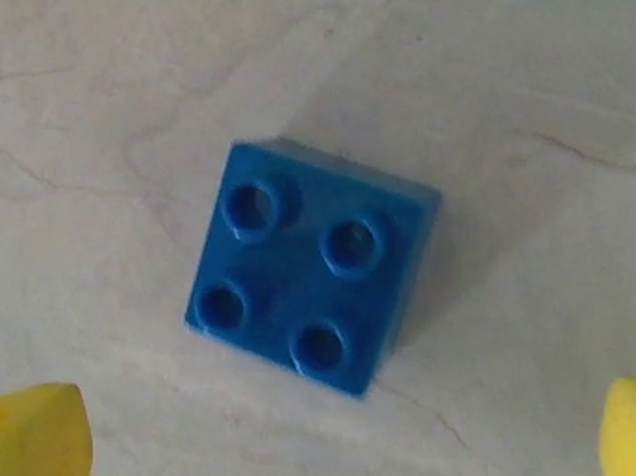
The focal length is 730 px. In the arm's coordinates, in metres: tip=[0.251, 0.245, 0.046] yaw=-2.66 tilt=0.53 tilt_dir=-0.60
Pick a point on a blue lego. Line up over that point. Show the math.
Blue lego: pixel (316, 236)
Going straight down, the gripper lands at: (369, 382)
Offset right in the picture ≈ -0.007 m
Offset up in the picture ≈ 0.022 m
Picture right, in the arm's axes = (cos(yaw), sin(yaw)) = (cos(-2.66), sin(-2.66)) = (-0.886, -0.463)
Picture up, in the arm's axes = (-sin(yaw), cos(yaw)) = (0.463, -0.886)
Move = offset right × picture right + offset up × picture up = -0.007 × (-0.886, -0.463) + 0.022 × (0.463, -0.886) = (0.016, -0.016) m
Target = tip + move = (0.251, 0.245) + (0.016, -0.016) = (0.267, 0.229) m
Distance to move = √(0.016² + (-0.016)²) = 0.023 m
Lined up before moving (within 0.02 m)? 0.023 ≥ 0.02, so no
